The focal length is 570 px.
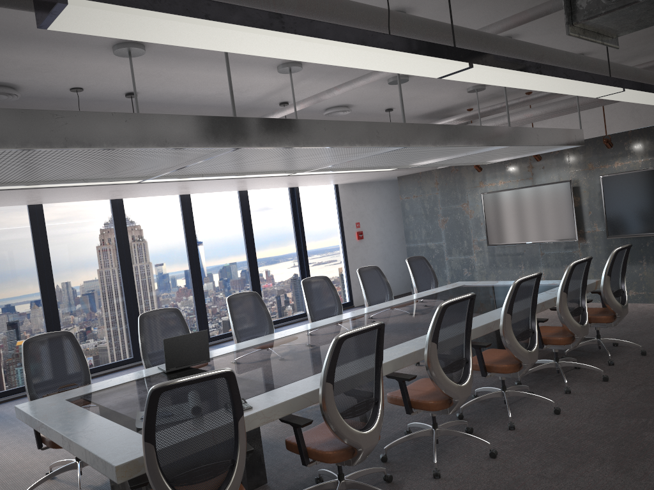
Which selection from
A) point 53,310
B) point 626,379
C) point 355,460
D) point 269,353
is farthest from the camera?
point 53,310

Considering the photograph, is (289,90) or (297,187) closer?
(289,90)

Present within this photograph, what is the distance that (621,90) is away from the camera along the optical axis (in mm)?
4193

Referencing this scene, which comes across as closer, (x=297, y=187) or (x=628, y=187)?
(x=628, y=187)

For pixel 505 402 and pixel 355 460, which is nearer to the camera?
pixel 355 460

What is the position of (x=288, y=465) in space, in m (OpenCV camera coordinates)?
(-0.29, 1.65, 4.24)

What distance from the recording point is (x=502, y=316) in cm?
441

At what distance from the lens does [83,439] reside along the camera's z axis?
3.12 m

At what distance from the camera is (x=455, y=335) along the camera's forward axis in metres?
4.01

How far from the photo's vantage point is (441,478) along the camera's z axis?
12.2 feet

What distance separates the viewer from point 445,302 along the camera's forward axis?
3.71 metres

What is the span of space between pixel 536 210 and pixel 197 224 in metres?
5.61

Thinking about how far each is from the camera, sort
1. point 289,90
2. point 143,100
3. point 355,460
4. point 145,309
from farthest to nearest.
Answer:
point 145,309
point 289,90
point 143,100
point 355,460

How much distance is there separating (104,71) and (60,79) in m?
0.43

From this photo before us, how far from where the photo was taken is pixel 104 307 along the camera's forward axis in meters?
8.41

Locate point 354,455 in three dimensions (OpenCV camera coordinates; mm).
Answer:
(158, 1225, 3288)

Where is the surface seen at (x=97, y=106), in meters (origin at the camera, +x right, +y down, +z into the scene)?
(-2.50, -1.50, 6.16)

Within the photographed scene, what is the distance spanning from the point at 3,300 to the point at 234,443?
20.1 feet

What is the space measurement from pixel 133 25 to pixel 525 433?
387cm

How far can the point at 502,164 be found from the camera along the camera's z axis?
974 cm

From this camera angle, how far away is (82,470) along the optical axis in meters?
4.68

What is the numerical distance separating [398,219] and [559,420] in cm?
859

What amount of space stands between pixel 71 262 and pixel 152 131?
5763mm
